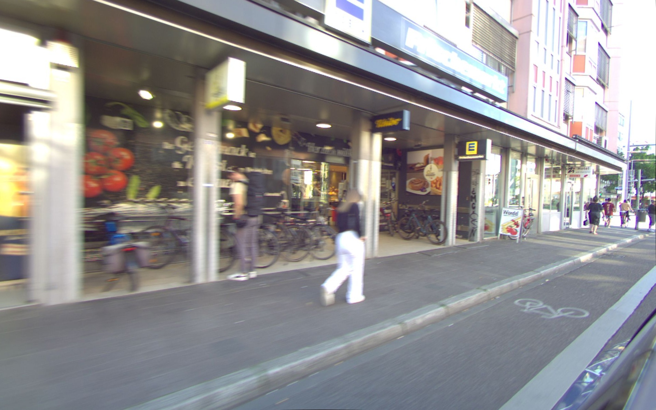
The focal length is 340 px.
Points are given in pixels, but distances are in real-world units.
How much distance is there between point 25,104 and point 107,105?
3.34 metres

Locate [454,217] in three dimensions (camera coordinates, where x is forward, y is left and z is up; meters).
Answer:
(9.36, -3.60, -0.42)

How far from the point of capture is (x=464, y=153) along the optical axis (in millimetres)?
9039

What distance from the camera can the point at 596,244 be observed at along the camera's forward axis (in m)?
10.7

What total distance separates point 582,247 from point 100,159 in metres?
12.6

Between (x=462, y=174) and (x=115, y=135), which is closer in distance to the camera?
(x=115, y=135)

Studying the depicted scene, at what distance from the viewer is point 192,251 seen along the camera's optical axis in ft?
16.3

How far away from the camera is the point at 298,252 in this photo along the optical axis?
734 centimetres

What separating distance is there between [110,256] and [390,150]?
9.80 meters

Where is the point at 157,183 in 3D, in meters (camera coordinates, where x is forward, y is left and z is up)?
(7.25, 3.56, 0.36)

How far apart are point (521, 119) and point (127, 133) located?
9.61 meters

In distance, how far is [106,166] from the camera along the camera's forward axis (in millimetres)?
6675

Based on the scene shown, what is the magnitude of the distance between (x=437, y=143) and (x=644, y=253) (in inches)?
254

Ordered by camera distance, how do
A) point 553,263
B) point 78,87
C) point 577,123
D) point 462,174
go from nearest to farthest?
point 78,87, point 553,263, point 462,174, point 577,123

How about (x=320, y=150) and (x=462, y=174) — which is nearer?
(x=320, y=150)

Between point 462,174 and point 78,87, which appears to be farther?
point 462,174

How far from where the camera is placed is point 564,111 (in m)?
15.5

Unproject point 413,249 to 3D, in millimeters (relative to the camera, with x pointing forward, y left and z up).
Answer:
(8295, -2203, -1148)

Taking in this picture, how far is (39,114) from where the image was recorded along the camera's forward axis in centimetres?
376

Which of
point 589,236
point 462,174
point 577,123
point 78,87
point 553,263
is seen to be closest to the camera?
point 78,87

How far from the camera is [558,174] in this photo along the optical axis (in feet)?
52.4

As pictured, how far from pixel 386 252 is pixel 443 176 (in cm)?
309

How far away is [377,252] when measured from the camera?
24.0 ft
